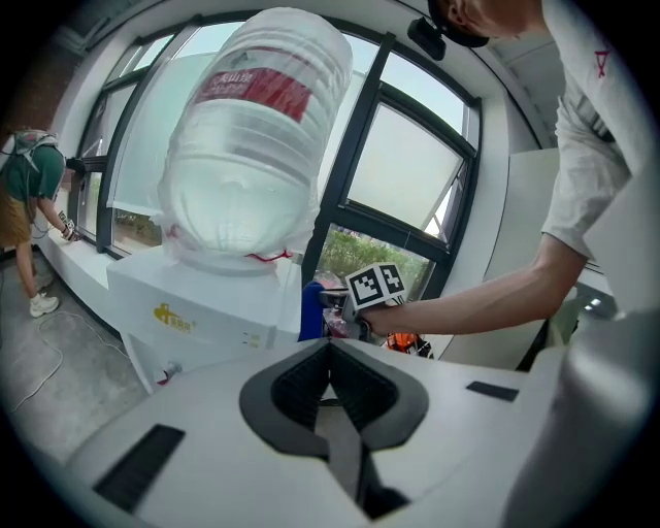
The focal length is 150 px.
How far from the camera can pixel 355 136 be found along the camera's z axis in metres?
0.64

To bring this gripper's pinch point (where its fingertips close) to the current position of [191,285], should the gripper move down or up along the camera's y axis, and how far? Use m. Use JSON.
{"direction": "up", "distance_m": 0.027}

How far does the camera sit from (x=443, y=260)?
0.96 m

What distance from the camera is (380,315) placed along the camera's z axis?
0.881ft

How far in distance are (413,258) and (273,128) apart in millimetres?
1105

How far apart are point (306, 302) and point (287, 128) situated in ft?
1.13

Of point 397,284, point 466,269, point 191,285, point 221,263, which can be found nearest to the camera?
point 191,285

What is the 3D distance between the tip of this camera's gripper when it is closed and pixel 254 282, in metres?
0.16

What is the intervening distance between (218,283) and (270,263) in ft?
0.37

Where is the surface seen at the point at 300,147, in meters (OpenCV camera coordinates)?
(-0.039, -0.153, 0.177)

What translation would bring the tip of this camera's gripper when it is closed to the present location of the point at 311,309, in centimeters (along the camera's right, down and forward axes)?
(-5.2, 6.2, 26.4)

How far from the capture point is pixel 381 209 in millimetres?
911

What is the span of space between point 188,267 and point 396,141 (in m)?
1.17

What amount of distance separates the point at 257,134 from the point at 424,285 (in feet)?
4.21

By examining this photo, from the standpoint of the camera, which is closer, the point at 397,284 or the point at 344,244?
the point at 397,284

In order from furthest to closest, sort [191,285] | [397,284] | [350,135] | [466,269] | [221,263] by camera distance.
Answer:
[466,269]
[350,135]
[397,284]
[221,263]
[191,285]

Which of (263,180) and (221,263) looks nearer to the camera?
(263,180)

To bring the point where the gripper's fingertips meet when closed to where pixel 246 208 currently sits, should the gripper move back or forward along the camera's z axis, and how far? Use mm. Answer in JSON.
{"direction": "forward", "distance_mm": 64}

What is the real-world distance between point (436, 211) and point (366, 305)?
115.9cm

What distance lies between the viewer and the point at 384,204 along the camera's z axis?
0.91m

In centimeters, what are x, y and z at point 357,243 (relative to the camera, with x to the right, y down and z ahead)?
(16.6, -11.8, 92.3)

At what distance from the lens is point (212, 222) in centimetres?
16.6

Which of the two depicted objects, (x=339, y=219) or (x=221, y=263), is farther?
(x=339, y=219)

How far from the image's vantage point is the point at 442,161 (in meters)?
0.86

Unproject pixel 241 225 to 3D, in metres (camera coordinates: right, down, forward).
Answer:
(-0.115, -0.050, 0.185)

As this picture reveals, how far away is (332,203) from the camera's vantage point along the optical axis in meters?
0.73

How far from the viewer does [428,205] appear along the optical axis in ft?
3.20
